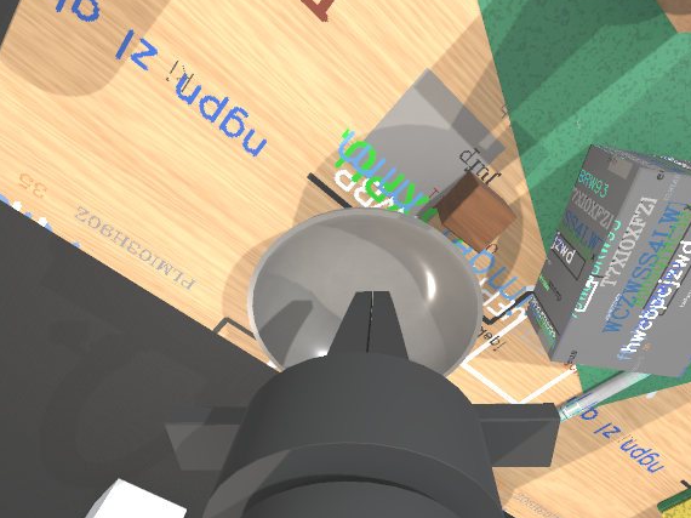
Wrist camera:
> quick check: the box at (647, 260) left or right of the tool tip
right
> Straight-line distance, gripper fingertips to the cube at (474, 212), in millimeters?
65
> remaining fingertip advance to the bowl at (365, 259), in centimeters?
5.3
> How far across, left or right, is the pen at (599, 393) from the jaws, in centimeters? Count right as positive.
15.7
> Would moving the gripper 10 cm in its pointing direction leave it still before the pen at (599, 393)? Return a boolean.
false
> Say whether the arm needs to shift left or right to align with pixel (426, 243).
right
